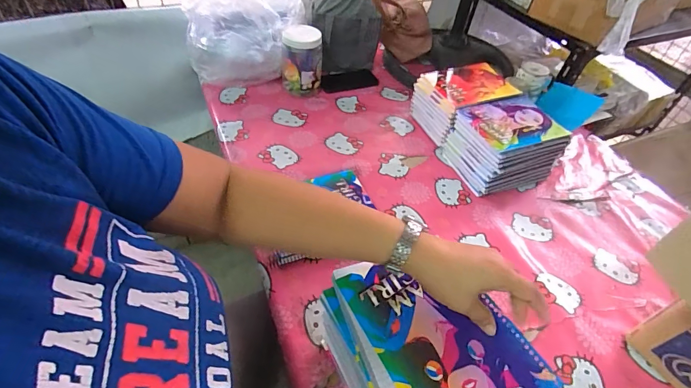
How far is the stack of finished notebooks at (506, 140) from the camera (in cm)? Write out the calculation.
Endpoints: (441, 146), (567, 146)
True size ≈ 28.1 cm
Size in the image = 567 - 441 = 126 px
Focal length ≈ 380 px
Distance = focal length × true size / size in the image = 380 × 28.1 / 126 = 84.7 cm
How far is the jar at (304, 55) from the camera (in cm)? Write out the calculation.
Endpoints: (301, 24), (301, 95)
True size ≈ 18.2 cm
Size in the image = 95 - 24 = 71 px
Distance = focal length × true size / size in the image = 380 × 18.2 / 71 = 97.4 cm
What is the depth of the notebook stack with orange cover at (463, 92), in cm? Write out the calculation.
Endpoints: (416, 122), (495, 70)
True size ≈ 23.5 cm
Size in the image = √((495 - 416)² + (122 - 70)²) = 95 px
Distance = focal length × true size / size in the image = 380 × 23.5 / 95 = 94.0 cm
